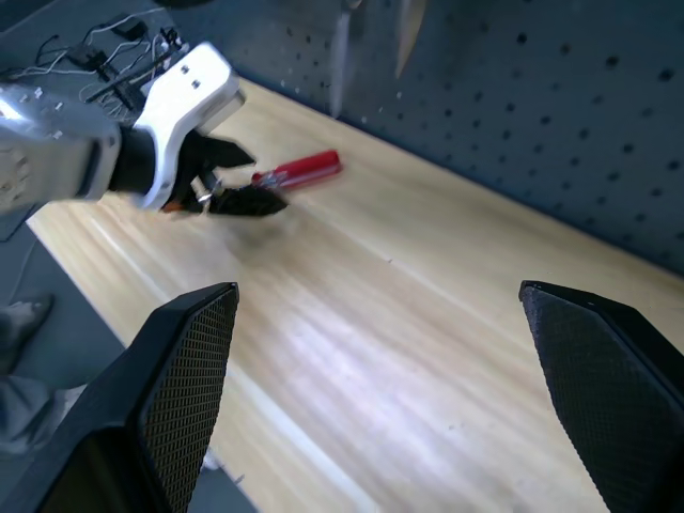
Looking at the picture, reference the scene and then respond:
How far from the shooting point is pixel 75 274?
39.4cm

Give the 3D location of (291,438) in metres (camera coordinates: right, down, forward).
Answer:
(-0.030, 0.122, 0.281)

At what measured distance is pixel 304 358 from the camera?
0.308 meters

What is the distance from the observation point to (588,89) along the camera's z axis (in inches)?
8.81

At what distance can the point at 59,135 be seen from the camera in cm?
23.3

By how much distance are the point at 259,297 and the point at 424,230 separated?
14.4 cm

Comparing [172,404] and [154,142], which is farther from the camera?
[154,142]

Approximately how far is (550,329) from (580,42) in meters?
0.186

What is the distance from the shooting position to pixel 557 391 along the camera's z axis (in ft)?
0.286

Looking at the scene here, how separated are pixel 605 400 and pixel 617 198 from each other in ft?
0.799

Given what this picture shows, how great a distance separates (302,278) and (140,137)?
156 mm

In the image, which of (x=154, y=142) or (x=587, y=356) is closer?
(x=587, y=356)

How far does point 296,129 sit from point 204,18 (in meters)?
0.174

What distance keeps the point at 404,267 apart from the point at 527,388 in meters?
0.119

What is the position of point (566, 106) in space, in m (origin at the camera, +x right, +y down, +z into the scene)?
(0.132, -0.087, 0.240)

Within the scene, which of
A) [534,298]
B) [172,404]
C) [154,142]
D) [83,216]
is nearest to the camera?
[172,404]

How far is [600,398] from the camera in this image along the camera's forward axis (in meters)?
0.073

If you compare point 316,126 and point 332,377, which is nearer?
point 332,377

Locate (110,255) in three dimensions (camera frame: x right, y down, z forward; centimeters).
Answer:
(-21.3, -0.1, 39.6)

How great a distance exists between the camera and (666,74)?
193 millimetres

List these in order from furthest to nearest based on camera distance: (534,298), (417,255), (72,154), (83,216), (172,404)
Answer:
(83,216) > (417,255) > (72,154) > (534,298) > (172,404)

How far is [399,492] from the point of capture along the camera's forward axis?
252mm

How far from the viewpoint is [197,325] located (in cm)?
7.8
